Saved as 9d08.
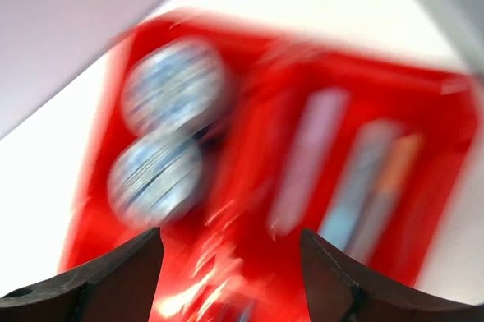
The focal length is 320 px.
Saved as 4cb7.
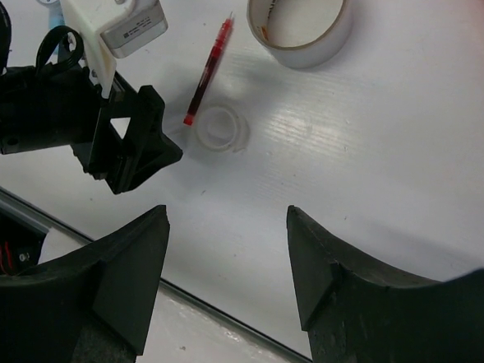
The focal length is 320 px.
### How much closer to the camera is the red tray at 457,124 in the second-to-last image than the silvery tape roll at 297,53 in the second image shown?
3.3 inches

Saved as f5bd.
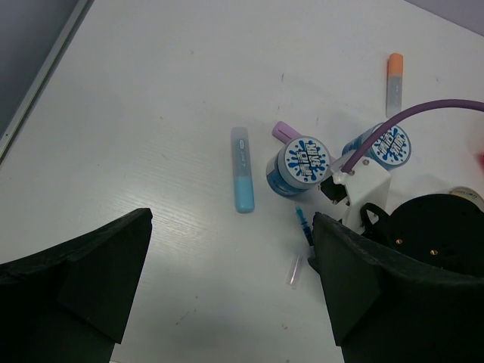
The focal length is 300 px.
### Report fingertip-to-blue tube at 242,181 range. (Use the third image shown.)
9.6 inches

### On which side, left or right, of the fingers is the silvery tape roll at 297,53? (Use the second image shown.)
Right

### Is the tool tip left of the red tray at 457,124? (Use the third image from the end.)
Yes

